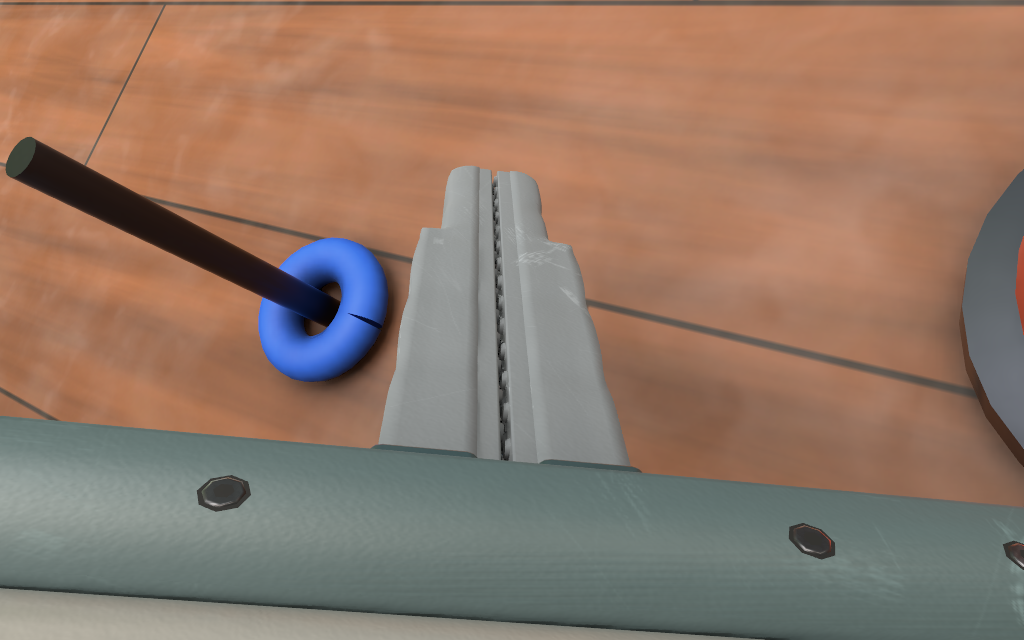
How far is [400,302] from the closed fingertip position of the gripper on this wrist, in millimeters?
98

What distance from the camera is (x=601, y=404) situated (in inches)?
4.37

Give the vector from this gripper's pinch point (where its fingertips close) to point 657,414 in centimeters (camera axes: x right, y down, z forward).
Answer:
(5.2, 5.9, 2.7)

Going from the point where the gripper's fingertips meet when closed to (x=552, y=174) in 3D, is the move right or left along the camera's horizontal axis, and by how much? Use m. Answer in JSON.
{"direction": "right", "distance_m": 0.022}

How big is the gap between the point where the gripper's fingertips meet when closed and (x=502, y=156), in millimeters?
94

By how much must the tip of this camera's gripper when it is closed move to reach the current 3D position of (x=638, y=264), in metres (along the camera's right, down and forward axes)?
(0.049, 0.011, 0.046)

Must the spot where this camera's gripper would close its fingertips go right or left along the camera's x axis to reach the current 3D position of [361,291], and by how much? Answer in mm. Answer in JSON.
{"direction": "left", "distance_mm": 50}

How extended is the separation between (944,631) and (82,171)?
8.70 inches

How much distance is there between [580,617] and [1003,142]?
0.21 meters

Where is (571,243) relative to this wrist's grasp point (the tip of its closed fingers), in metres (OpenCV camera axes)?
(0.028, 0.003, 0.061)

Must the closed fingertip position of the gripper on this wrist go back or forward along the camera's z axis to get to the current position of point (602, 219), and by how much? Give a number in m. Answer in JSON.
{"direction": "forward", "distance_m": 0.058}

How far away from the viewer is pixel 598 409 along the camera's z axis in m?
0.11

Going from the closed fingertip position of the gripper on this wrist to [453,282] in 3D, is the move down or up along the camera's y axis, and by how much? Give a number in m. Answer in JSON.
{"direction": "down", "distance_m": 0.023}

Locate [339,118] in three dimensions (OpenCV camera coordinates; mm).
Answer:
(-79, -93, 345)

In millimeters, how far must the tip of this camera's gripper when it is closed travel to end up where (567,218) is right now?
70

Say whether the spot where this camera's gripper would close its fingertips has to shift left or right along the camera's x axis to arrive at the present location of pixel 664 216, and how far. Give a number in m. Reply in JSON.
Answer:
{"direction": "right", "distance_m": 0.058}

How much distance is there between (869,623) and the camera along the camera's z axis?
0.07 metres

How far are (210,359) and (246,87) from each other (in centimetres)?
14.7

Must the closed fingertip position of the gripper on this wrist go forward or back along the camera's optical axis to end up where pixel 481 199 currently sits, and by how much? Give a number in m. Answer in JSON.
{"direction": "back", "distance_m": 0.027}

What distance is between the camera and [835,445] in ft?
0.68
